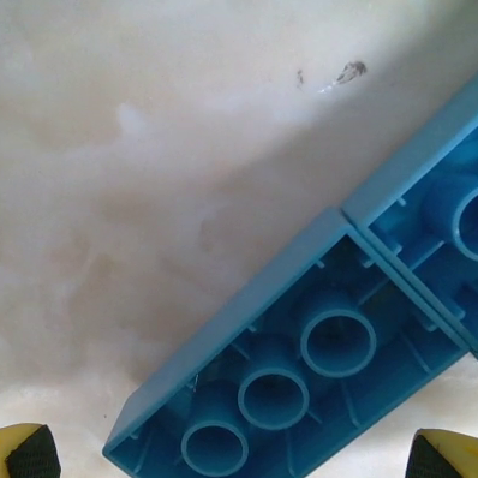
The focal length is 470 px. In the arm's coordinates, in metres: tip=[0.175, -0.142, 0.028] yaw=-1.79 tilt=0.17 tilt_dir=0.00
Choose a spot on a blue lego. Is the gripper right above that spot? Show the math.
Blue lego: at (321, 345)
Spot straight below the gripper: (230, 450)
Gap right in the picture ≈ 0.016 m
Gap up in the picture ≈ 0.023 m
Picture right, in the arm's axes = (cos(yaw), sin(yaw)) = (cos(-1.79), sin(-1.79)) = (-0.217, -0.976)
Picture up, in the arm's axes = (-sin(yaw), cos(yaw)) = (0.976, -0.217)
Move = gap right · picture right + gap up · picture up = 0.016 · (-0.217, -0.976) + 0.023 · (0.976, -0.217) = (0.019, -0.021) m
New position = tip + move = (0.175, -0.142) + (0.019, -0.021) = (0.194, -0.163) m
Distance to move = √(0.019² + (-0.021)²) = 0.028 m
Lined up (within 0.02 m)? 0.028 ≥ 0.02, so no
